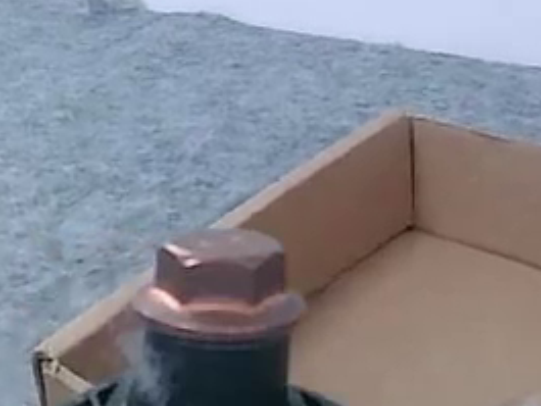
Looking through the camera, the spot at pixel (101, 358) is about 19.0 centimetres away.
Looking through the camera, the cardboard box at (317, 209) is about 25.0 centimetres away.
Looking through the camera, the spot at pixel (229, 260) is about 10.5 centimetres away.
Looking through the camera, the spot at pixel (343, 160) is about 25.6 centimetres away.
Looking through the camera, the spot at pixel (105, 56) is about 43.1 centimetres away.
